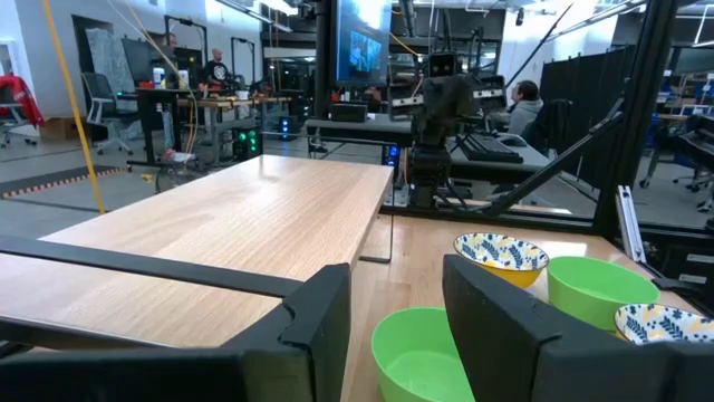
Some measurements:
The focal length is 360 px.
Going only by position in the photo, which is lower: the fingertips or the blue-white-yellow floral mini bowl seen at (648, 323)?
the blue-white-yellow floral mini bowl seen at (648, 323)
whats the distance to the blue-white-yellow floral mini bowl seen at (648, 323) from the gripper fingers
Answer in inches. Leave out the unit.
15.8
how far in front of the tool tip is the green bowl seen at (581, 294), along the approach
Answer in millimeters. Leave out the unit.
261
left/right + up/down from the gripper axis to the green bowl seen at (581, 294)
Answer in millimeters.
right 247, then down 184
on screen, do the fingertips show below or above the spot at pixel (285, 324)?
above
